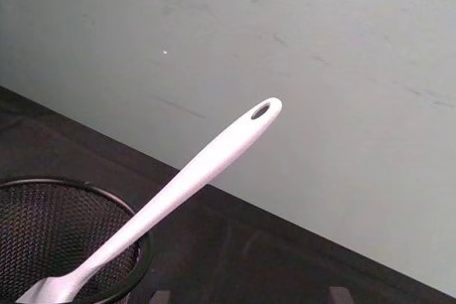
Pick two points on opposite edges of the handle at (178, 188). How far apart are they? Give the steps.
Actual span ≈ 12.2 cm
Edge pixels: (79, 276), (279, 101)
Span in the image = √((279 − 79)² + (276 − 101)²) = 266 px
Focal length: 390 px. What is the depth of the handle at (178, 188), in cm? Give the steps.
Depth = focal length × actual span / span in the image = 390 × 12.2 / 266 = 17.9 cm
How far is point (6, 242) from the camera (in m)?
0.200
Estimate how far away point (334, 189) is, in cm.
73.2
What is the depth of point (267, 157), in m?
0.749
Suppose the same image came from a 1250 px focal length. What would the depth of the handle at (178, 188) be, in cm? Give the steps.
Depth = focal length × actual span / span in the image = 1250 × 12.2 / 266 = 57.3 cm
